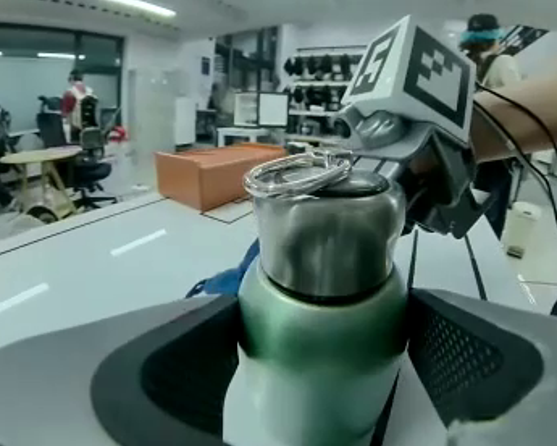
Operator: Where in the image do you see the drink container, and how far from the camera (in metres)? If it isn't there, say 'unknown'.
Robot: (325, 231), 0.063 m
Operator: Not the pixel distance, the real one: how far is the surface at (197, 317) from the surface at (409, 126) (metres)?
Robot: 0.144 m
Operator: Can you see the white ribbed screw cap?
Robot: No
